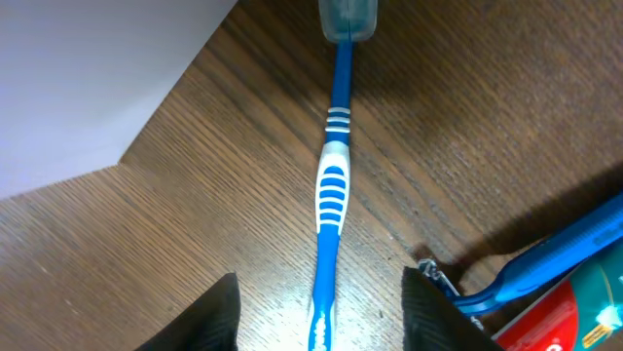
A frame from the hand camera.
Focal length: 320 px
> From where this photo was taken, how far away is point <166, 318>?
15.9 cm
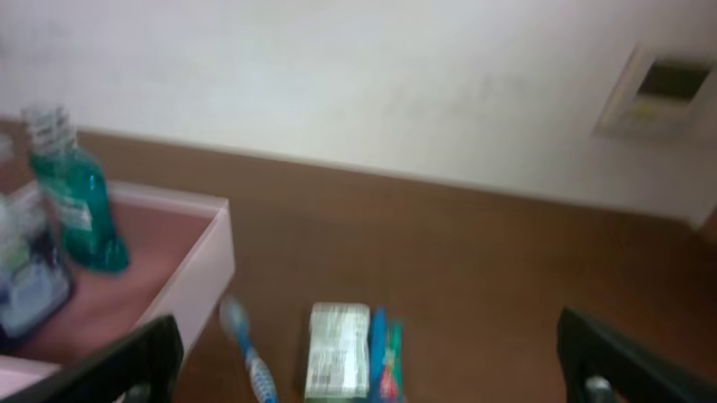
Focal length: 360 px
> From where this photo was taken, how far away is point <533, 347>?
37.2 cm
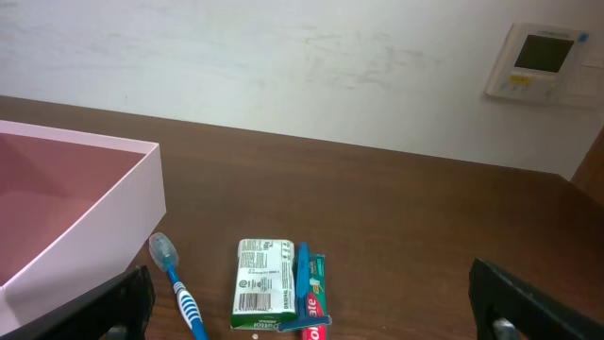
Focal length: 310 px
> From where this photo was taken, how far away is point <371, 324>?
27.5 cm
